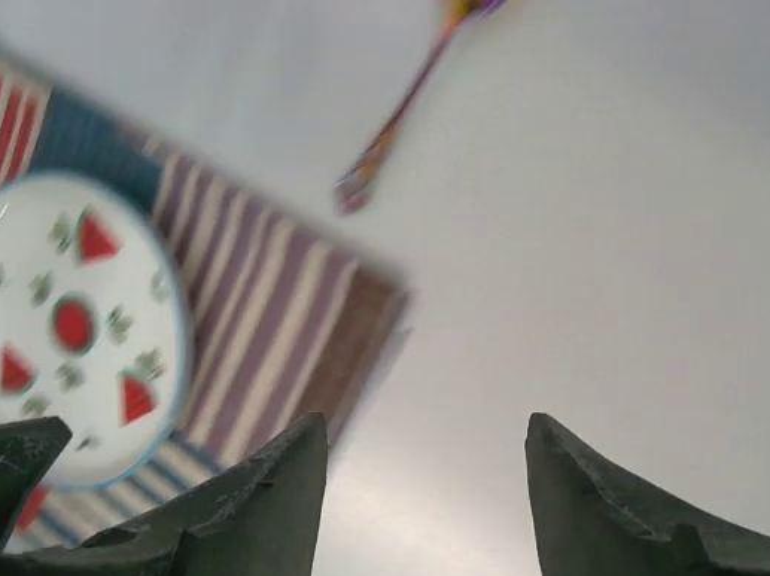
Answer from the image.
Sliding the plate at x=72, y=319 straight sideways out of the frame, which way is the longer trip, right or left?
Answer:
right
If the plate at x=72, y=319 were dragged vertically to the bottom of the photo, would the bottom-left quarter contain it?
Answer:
yes
